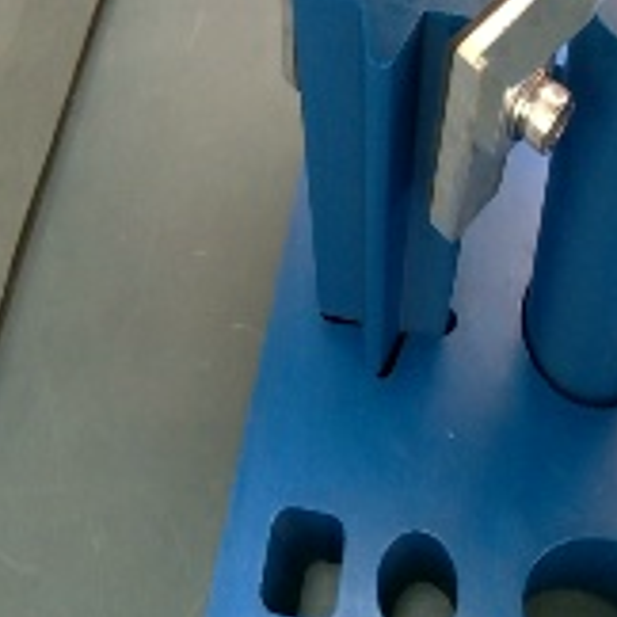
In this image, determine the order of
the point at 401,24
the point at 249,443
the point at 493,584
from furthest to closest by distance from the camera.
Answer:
the point at 249,443, the point at 493,584, the point at 401,24

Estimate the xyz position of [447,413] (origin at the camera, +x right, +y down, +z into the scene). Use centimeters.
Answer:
(4.3, 2.4, 18.5)

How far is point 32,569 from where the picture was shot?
24.8cm

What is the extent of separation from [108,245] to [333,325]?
0.151 m

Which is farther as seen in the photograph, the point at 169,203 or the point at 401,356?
the point at 169,203

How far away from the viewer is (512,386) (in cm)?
18.5

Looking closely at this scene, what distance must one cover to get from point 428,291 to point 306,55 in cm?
6.6

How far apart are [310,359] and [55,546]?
0.414 ft

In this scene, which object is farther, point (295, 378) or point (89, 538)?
point (89, 538)

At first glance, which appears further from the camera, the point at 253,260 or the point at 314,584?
the point at 253,260

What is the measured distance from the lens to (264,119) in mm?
320

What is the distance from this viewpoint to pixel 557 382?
0.593 feet

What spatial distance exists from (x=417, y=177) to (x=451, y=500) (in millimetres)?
75

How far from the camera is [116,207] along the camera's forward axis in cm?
31.5

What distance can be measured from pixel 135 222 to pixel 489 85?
0.792 ft

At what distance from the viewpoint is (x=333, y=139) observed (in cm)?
14.6

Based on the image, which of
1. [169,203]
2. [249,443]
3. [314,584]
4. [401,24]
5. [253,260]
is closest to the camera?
[401,24]

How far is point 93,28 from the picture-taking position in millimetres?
379

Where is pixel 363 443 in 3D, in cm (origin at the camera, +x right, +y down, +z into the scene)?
(1.7, 3.1, 18.7)

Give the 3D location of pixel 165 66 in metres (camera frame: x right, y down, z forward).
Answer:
(-0.085, -0.108, 0.353)

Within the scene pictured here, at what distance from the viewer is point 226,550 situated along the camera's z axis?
183mm

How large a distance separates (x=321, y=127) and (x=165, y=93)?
0.224 meters

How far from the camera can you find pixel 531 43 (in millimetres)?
97
